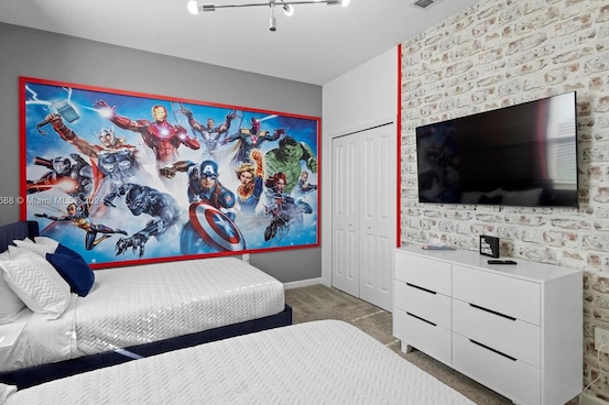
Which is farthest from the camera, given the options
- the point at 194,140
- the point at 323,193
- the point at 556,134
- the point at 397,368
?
the point at 323,193

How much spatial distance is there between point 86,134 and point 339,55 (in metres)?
2.64

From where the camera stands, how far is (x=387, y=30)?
10.0 feet

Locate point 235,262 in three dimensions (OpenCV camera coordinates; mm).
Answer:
(-710, 617, 3539)

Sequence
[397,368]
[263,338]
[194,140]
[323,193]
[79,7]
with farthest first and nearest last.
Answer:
[323,193], [194,140], [79,7], [263,338], [397,368]

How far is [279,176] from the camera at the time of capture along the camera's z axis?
430 cm

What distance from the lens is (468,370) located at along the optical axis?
2.19 m

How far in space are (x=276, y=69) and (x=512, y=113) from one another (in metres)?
2.66

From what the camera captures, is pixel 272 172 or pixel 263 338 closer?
pixel 263 338

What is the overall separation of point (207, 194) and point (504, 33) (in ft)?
10.4

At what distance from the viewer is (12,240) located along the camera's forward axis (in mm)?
2587

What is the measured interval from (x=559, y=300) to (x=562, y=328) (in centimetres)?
15

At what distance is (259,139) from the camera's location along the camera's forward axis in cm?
416

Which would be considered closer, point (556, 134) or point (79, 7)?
point (556, 134)

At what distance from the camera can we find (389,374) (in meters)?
1.34

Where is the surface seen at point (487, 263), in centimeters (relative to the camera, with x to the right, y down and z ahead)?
(122, 41, 222)

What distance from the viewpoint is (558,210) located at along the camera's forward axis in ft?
7.03

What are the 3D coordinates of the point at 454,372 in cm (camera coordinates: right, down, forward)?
(107, 121, 240)

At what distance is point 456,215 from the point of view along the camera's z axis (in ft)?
9.31

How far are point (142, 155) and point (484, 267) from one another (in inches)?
128

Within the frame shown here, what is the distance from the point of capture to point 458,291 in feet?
7.33

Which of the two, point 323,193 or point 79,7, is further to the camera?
point 323,193

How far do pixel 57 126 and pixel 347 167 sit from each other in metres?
2.98
